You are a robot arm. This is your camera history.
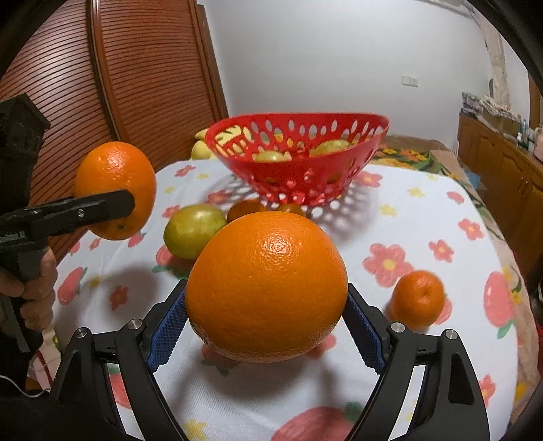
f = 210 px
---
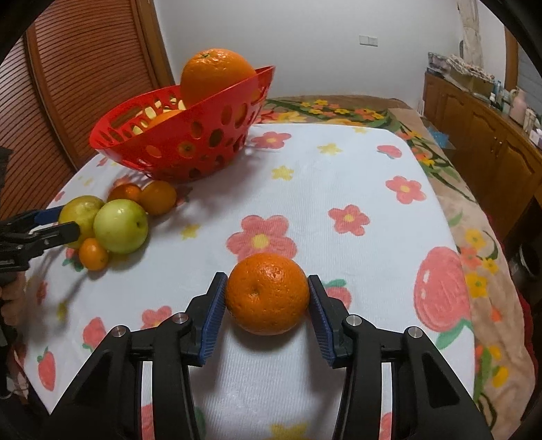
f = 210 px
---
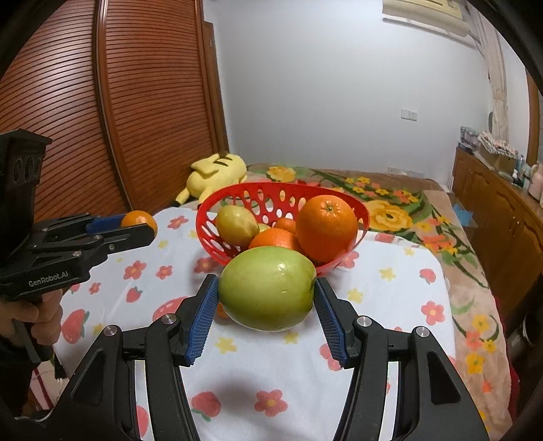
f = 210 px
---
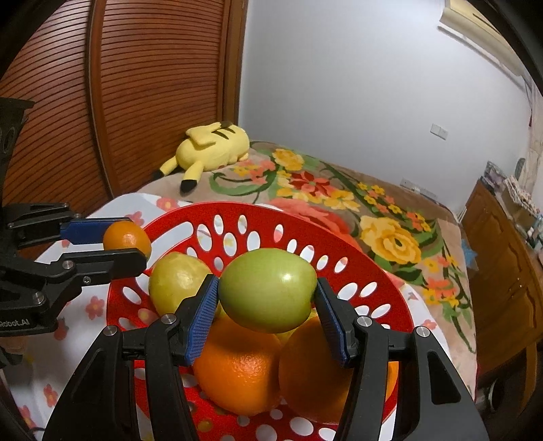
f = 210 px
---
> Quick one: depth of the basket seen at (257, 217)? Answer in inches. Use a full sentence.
The estimated depth of the basket seen at (257, 217) from the camera is 9.2 inches.
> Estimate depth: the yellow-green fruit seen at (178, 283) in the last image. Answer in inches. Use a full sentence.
The yellow-green fruit seen at (178, 283) in the last image sits 5.7 inches from the camera.
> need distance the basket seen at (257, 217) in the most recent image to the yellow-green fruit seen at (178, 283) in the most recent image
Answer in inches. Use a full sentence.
A string stretched from the basket seen at (257, 217) in the most recent image to the yellow-green fruit seen at (178, 283) in the most recent image would measure 4.6 inches.
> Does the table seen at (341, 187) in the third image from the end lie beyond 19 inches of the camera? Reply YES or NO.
NO.
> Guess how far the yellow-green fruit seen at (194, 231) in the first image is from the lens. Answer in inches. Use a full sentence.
The depth at the yellow-green fruit seen at (194, 231) in the first image is 7.4 inches.
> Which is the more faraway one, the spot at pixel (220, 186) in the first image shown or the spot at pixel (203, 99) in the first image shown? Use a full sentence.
Of the two, the spot at pixel (220, 186) in the first image shown and the spot at pixel (203, 99) in the first image shown, the farther is the spot at pixel (203, 99) in the first image shown.
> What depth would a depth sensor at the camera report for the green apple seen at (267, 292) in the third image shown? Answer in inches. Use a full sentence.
Measured from the camera, the green apple seen at (267, 292) in the third image shown is 3.8 inches away.
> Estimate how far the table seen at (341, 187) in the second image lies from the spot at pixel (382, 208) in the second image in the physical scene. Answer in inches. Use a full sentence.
Measured in 3D, the distance from the spot at pixel (382, 208) in the second image to the table seen at (341, 187) in the second image is 1.8 inches.
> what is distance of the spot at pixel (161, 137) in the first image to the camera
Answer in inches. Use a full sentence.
From the lens, the spot at pixel (161, 137) in the first image is about 34.2 inches away.
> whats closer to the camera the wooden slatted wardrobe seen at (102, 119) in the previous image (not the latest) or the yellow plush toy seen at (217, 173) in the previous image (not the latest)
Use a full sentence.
Between the wooden slatted wardrobe seen at (102, 119) in the previous image (not the latest) and the yellow plush toy seen at (217, 173) in the previous image (not the latest), the one closer to the camera is the wooden slatted wardrobe.
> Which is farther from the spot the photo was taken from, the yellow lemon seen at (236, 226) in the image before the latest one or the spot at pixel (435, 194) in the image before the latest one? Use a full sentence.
Between the yellow lemon seen at (236, 226) in the image before the latest one and the spot at pixel (435, 194) in the image before the latest one, the one lying at greater depth is the spot at pixel (435, 194) in the image before the latest one.
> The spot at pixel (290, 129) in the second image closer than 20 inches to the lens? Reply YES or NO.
YES.
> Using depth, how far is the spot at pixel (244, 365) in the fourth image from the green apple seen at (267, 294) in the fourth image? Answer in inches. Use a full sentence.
The 3D distance between the spot at pixel (244, 365) in the fourth image and the green apple seen at (267, 294) in the fourth image comes to 2.7 inches.
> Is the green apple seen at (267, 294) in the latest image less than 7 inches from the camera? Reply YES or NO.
YES.
